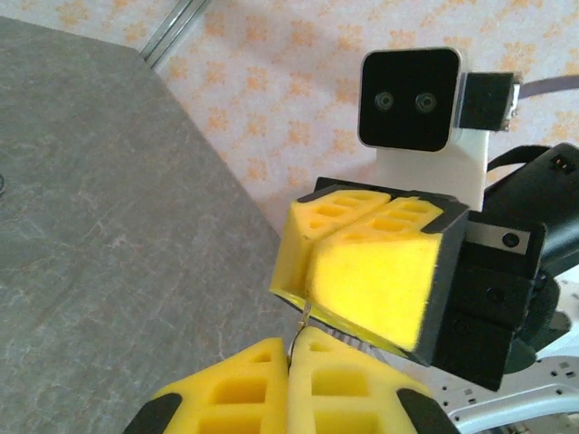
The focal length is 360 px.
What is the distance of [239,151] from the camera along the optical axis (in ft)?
2.587

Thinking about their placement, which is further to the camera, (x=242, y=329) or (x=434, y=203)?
(x=242, y=329)

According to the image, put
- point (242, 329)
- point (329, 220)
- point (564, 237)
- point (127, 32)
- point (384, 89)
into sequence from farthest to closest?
point (127, 32) > point (242, 329) > point (564, 237) > point (384, 89) > point (329, 220)

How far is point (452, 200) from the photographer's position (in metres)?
0.137

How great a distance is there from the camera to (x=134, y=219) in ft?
1.557

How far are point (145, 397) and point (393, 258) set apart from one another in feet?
1.142

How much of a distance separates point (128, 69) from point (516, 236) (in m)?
0.729

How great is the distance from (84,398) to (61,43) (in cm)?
54.4

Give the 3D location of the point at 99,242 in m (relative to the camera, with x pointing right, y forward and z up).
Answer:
(-0.216, 0.413, -0.029)

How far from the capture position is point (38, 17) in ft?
1.793

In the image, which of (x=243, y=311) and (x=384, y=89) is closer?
(x=384, y=89)

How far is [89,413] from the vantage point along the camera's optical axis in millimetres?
306

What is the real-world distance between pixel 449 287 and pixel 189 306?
39.4cm

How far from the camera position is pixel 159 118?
2.182ft

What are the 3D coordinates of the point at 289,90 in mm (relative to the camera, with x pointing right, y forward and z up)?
(10, 717, 257)

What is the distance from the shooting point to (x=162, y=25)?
2.427 feet

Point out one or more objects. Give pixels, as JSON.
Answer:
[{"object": "thin pale gold metal key", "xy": [304, 324]}]

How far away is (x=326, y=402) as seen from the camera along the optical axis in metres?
0.061
